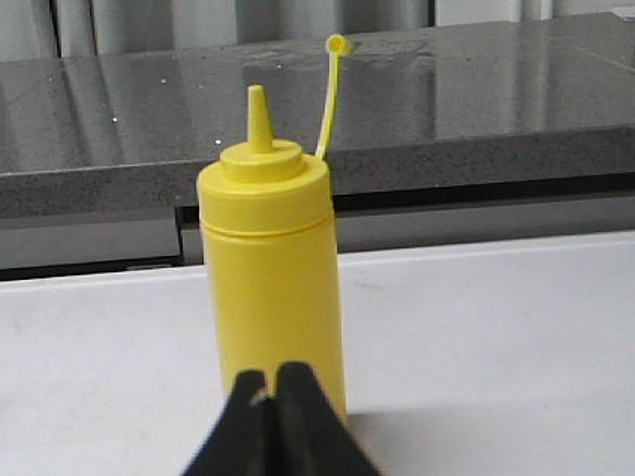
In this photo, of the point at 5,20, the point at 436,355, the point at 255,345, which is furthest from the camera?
the point at 5,20

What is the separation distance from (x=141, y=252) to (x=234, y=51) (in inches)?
21.45

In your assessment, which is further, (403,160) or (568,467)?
(403,160)

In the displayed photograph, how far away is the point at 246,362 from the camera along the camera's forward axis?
0.343m

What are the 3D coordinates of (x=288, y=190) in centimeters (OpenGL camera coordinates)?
(-1.2, 2.0, -31.1)

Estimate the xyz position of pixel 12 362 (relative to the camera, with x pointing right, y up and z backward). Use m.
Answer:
(-0.212, -0.087, -0.506)

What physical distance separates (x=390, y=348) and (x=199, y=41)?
0.848 metres

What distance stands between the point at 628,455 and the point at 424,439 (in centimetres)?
10.1

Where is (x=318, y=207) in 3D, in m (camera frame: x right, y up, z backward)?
(0.000, 0.013, -0.322)

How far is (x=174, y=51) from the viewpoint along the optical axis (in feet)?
3.740

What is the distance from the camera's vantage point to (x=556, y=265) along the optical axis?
58.7cm

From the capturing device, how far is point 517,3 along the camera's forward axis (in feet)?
3.766

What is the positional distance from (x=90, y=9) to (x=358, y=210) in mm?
722

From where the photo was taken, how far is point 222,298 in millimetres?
336

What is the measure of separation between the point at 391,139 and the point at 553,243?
15.8 centimetres

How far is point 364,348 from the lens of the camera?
0.494 meters

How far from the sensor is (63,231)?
62.1cm

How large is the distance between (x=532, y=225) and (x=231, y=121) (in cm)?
29.2

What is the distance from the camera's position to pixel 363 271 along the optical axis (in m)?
0.597

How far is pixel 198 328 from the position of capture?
0.535 meters

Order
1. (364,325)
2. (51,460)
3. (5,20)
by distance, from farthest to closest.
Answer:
(5,20)
(364,325)
(51,460)

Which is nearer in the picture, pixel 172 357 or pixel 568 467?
pixel 568 467

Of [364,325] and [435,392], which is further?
[364,325]
